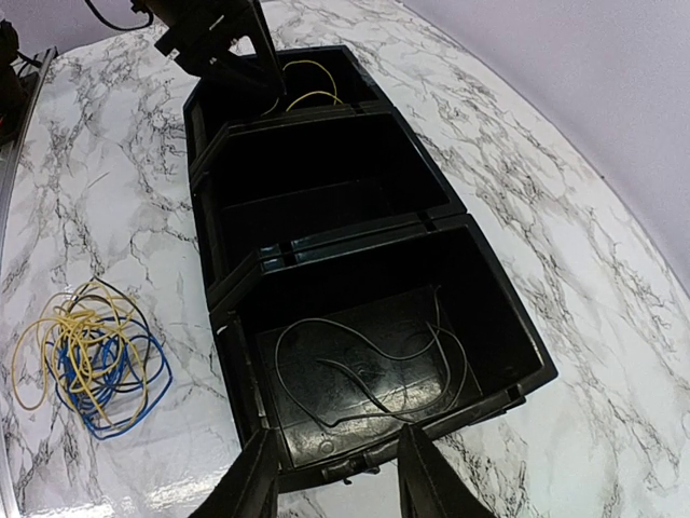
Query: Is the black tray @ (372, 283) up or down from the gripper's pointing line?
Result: In the tool frame, pointing straight at the black tray @ (372, 283) requires the gripper to move down.
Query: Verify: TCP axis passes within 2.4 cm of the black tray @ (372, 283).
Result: no
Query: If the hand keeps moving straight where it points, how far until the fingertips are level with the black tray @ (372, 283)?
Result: The black tray @ (372, 283) lies ahead of the gripper tips, along the gripper axis, by 0.158 m.
